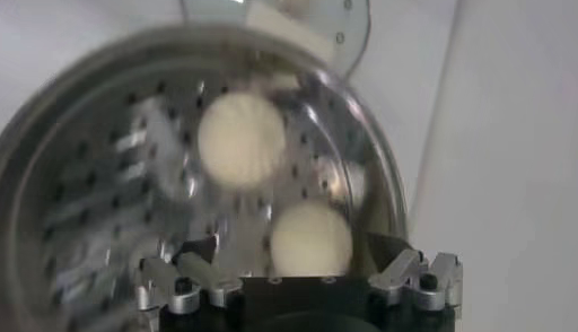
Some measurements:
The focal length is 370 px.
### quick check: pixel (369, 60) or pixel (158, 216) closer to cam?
pixel (158, 216)

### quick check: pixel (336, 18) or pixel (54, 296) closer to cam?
pixel (54, 296)

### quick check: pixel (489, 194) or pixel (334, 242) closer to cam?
pixel (334, 242)

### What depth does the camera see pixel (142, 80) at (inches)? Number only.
11.6

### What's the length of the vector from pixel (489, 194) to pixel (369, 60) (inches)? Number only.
9.8

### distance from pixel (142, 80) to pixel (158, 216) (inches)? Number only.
4.3

